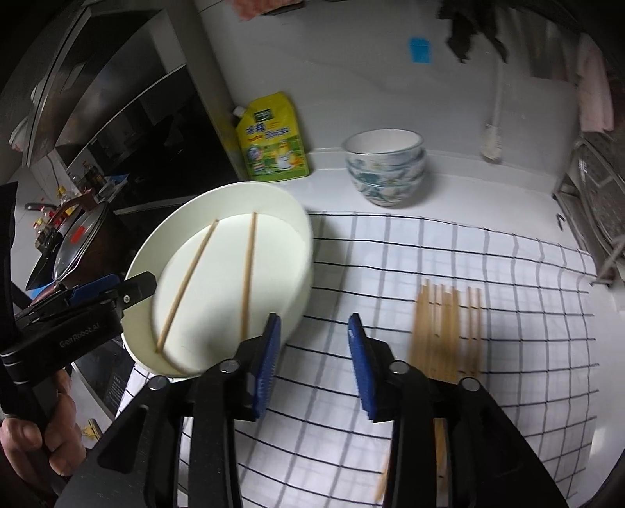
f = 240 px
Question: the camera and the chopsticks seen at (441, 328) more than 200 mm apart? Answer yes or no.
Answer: yes

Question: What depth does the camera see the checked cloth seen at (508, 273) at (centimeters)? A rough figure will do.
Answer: 25 cm

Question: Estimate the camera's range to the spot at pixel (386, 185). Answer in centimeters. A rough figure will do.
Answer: 30 cm

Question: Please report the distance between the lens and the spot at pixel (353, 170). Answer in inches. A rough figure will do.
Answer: 13 in

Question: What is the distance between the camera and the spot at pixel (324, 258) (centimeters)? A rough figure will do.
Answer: 33 cm

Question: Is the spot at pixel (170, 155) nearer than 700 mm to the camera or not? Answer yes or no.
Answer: yes

